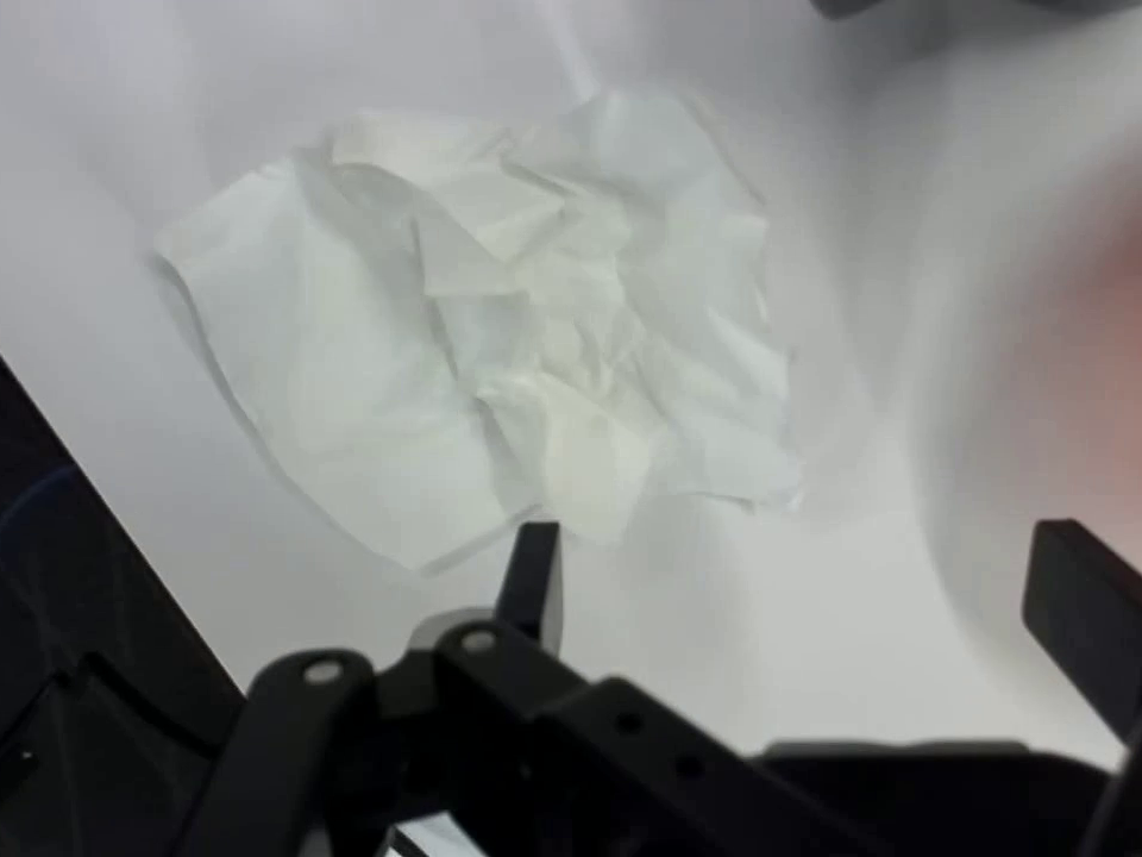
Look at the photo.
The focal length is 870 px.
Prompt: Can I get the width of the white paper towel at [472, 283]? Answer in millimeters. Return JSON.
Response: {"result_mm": 144}

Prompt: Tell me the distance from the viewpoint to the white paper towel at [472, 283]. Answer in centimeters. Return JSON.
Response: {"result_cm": 20.8}

